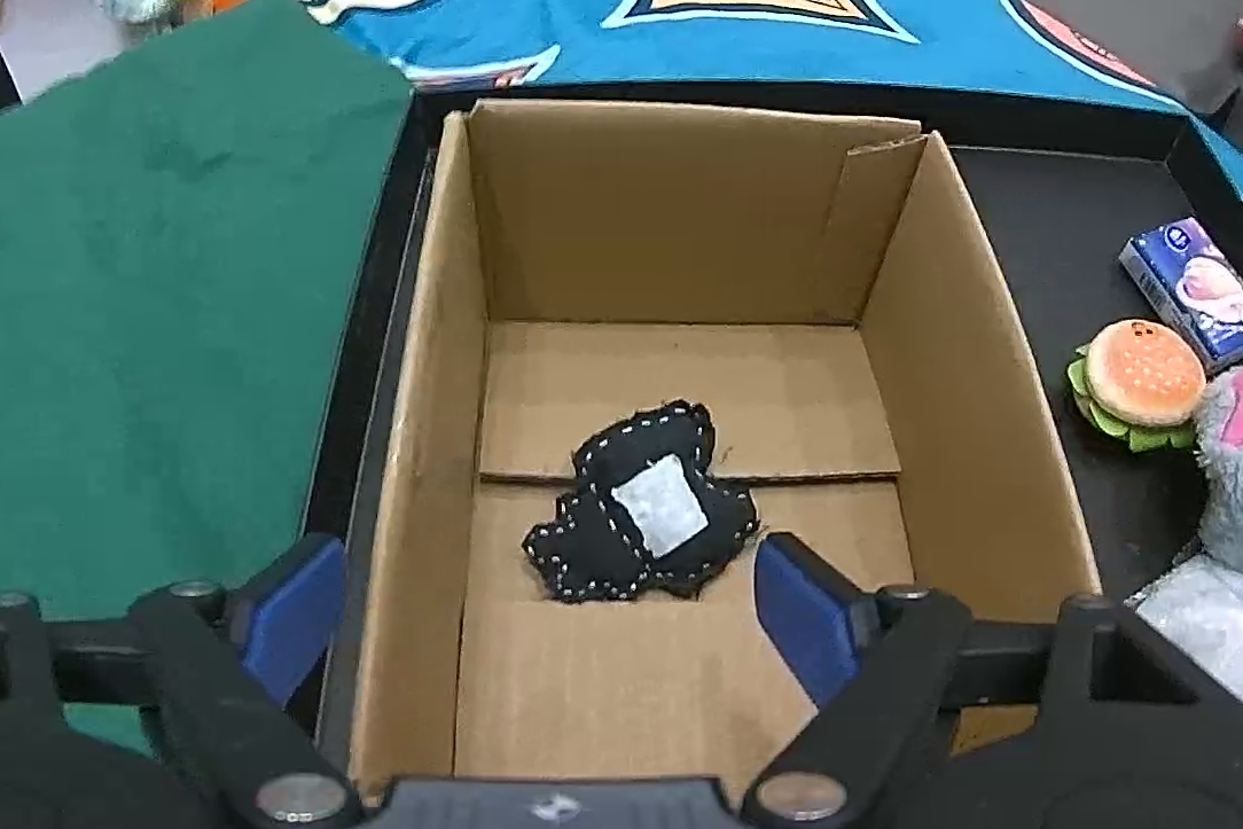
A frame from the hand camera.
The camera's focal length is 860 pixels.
When the blue tissue pack is spotted after the black stitched soft toy during a straight side-to-side glance across the photo, toward which side, left or right, is the glance moving? Return JSON.
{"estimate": "right"}
With image rows numbered from the top starting at zero, is the row number of the plush burger larger than that of the black stitched soft toy? Return JSON.
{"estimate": "no"}
If the camera pans left, will the plush burger drift toward the middle of the frame? Return JSON.
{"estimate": "no"}
If the image is read out row by row starting from the top, is the blue tissue pack reached before the black stitched soft toy? Return JSON.
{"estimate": "yes"}
If the plush burger is struck on the side facing toward the black stitched soft toy, which way does it get knocked from the camera's view, right or left? Return JSON.
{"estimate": "right"}
